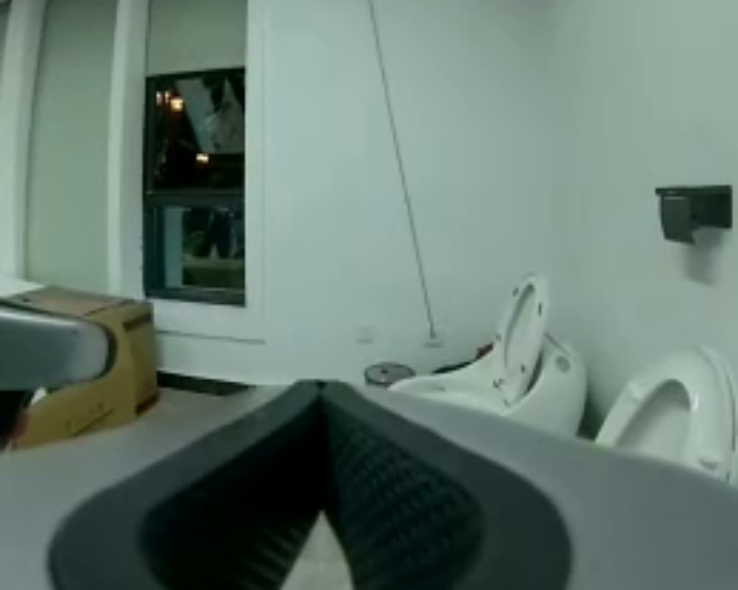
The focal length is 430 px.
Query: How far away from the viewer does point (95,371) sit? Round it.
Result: Approximately 14 centimetres.
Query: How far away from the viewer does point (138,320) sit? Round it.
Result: Approximately 196 centimetres.
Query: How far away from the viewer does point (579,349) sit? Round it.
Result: Approximately 181 centimetres.
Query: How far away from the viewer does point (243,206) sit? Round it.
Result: Approximately 235 centimetres.
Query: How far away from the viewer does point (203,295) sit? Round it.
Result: Approximately 249 centimetres.
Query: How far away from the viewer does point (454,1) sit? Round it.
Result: Approximately 180 centimetres.
